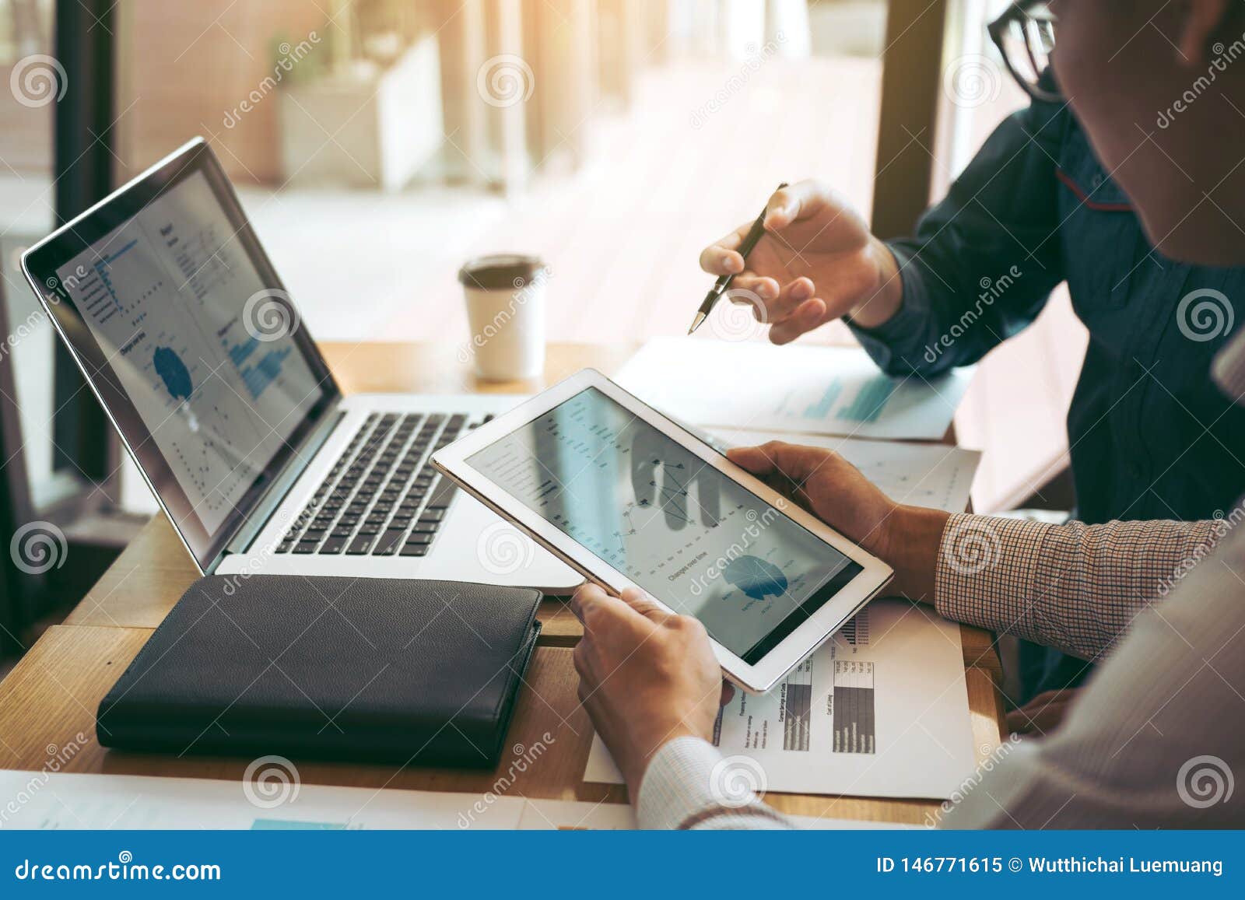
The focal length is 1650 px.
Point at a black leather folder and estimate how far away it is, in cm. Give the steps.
Pixel: (327, 672)
Opposite edges: (99, 702), (529, 657)
Apparent size = √((529 - 99)² + (702 - 657)²) = 432 px
Real size ≈ 23.4 cm
Distance from the camera = focal length × real size / apparent size = 1650 × 23.4 / 432 = 89.4 cm
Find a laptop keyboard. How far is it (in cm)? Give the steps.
Pixel: (381, 489)
Opposite edges: (277, 551), (466, 414)
Apparent size = √((466 - 277)² + (551 - 414)²) = 233 px
Real size ≈ 15.7 cm
Distance from the camera = focal length × real size / apparent size = 1650 × 15.7 / 233 = 111.2 cm
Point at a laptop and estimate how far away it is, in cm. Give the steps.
Pixel: (261, 402)
Opposite edges: (68, 223), (566, 591)
Apparent size = √((566 - 68)² + (591 - 223)²) = 619 px
Real size ≈ 40.4 cm
Distance from the camera = focal length × real size / apparent size = 1650 × 40.4 / 619 = 107.7 cm
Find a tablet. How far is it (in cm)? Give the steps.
Pixel: (668, 522)
Opposite edges: (485, 425), (846, 619)
Apparent size = √((846 - 485)² + (619 - 425)²) = 410 px
Real size ≈ 24.4 cm
Distance from the camera = focal length × real size / apparent size = 1650 × 24.4 / 410 = 98.2 cm
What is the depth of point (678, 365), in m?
1.327
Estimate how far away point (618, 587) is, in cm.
94.1
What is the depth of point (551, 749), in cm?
89.5
